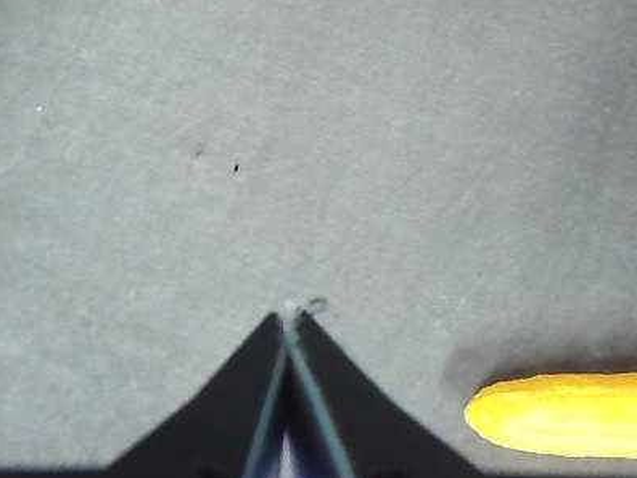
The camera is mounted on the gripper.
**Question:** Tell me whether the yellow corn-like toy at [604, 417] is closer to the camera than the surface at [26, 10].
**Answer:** Yes.

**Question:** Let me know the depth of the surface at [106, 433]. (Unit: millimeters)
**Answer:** The surface at [106, 433] sits about 413 mm away.

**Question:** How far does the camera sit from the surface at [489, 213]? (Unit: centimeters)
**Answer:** 42.0 cm, roughly.

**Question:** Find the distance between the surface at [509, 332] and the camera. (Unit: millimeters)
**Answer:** The depth is 414 mm.

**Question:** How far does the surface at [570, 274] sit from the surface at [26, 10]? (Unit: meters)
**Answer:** Straight line: 0.358 m.

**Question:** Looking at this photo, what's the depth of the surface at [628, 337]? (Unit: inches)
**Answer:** It's 16.3 in away.

